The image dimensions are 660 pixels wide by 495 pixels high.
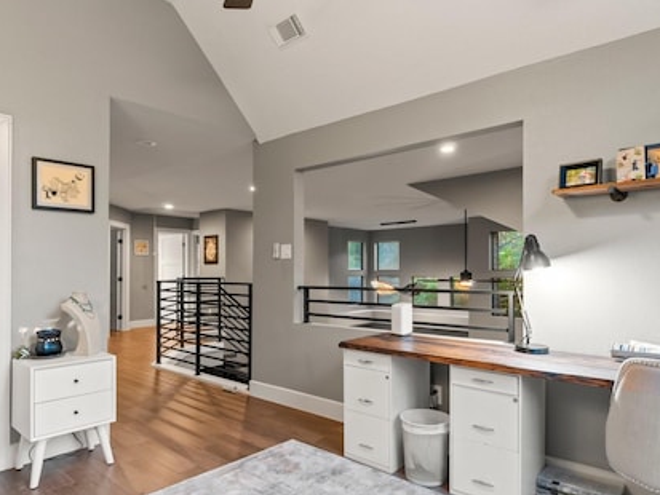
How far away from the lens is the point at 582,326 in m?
2.57

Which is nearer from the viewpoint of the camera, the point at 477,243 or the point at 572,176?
the point at 572,176

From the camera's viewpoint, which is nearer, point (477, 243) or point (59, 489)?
point (59, 489)

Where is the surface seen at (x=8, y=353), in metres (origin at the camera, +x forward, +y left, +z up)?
(2.81, 1.97, -0.66)

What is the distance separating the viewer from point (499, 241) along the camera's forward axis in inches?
294

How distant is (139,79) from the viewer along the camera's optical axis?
3546mm

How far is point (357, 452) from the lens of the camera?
2.86 meters

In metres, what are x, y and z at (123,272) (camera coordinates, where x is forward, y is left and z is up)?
(9.42, 4.20, -0.52)

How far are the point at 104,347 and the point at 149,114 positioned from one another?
1868mm

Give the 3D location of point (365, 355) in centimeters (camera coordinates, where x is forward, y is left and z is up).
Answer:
(286, -22, -68)

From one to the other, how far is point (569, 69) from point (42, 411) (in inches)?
140

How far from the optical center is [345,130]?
3846 millimetres

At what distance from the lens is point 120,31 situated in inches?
136

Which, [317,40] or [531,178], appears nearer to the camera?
[531,178]

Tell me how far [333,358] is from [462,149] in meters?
2.41

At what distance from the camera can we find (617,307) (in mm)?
2469

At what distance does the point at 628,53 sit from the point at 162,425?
3875mm

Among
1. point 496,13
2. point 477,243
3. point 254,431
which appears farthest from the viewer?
point 477,243

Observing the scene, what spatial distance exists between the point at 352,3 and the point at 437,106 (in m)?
0.86

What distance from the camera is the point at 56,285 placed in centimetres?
304

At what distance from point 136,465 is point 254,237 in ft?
7.37

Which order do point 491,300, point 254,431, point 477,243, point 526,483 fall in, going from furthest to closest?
point 477,243 → point 491,300 → point 254,431 → point 526,483

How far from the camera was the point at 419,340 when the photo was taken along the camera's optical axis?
3.03 meters
